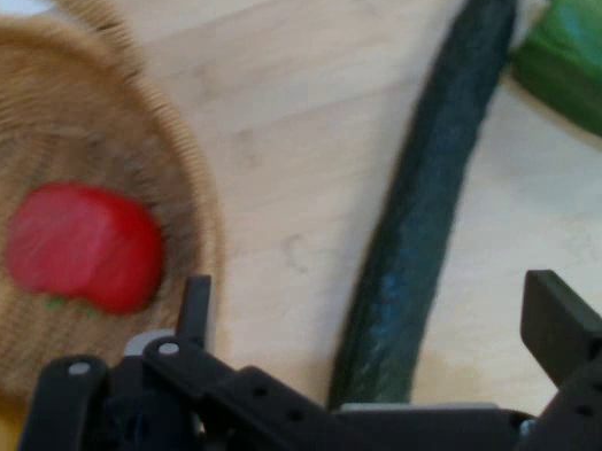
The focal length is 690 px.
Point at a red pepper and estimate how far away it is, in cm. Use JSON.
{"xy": [86, 245], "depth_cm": 33.9}
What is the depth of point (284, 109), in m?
0.401
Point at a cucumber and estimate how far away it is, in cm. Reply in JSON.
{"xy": [430, 199], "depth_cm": 34.5}
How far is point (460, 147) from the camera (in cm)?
34.9
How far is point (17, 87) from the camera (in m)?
0.419
